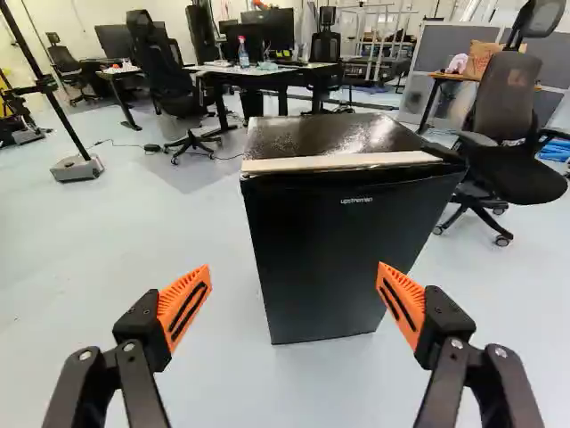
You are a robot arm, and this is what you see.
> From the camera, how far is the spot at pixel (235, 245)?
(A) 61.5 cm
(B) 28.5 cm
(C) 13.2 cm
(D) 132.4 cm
D
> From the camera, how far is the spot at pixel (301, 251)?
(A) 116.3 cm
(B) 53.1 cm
B
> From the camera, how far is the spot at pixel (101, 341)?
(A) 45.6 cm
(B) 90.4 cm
B
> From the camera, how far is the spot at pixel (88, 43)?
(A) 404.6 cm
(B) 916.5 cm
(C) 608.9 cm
A
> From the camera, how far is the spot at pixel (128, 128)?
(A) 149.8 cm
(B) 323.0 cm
B
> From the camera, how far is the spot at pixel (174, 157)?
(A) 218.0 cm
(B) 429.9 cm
A
